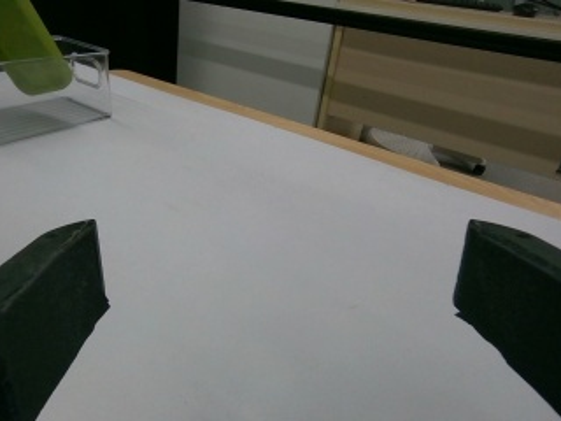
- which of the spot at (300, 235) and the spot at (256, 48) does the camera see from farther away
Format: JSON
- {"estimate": "spot at (256, 48)"}
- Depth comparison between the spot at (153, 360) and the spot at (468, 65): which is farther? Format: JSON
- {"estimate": "spot at (468, 65)"}
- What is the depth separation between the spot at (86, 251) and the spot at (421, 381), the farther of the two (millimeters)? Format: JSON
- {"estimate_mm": 113}
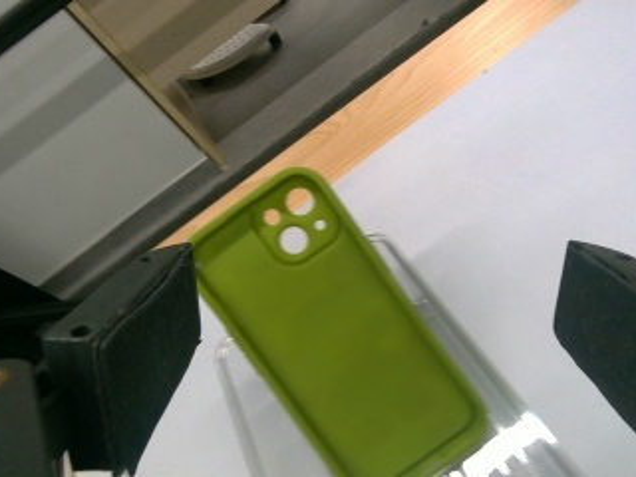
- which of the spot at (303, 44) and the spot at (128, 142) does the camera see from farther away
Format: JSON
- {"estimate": "spot at (303, 44)"}
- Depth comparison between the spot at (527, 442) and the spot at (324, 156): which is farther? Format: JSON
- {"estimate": "spot at (324, 156)"}
